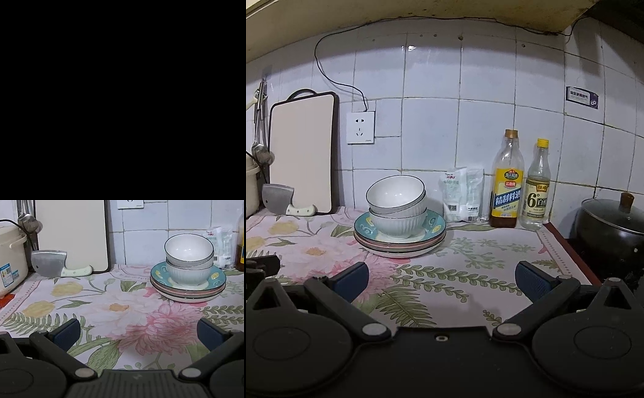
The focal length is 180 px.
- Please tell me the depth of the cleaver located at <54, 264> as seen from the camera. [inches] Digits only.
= 23.8
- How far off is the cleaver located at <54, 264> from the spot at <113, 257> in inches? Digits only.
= 8.4
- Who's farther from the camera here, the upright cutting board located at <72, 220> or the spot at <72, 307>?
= upright cutting board located at <72, 220>
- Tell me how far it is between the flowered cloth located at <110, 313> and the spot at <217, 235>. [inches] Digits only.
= 16.7
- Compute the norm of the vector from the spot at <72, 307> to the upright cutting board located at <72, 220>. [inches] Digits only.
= 11.7
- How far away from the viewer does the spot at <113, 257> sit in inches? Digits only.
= 25.2
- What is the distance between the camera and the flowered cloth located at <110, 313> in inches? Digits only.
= 16.3
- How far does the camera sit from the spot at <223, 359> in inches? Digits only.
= 2.7
